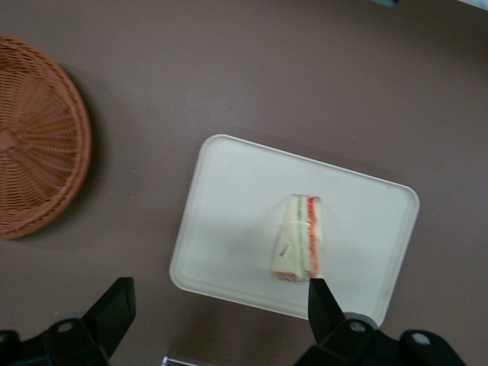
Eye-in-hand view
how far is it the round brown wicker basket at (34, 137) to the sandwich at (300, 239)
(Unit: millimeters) approx. 447 mm
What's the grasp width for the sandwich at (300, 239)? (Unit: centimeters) approx. 7.4 cm
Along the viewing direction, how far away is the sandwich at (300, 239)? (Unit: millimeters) approx. 482 mm
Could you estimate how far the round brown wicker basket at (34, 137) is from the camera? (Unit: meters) approx. 0.454 m
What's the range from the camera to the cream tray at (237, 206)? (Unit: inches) approx. 19.3 in
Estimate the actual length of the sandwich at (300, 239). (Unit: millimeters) approx. 145 mm
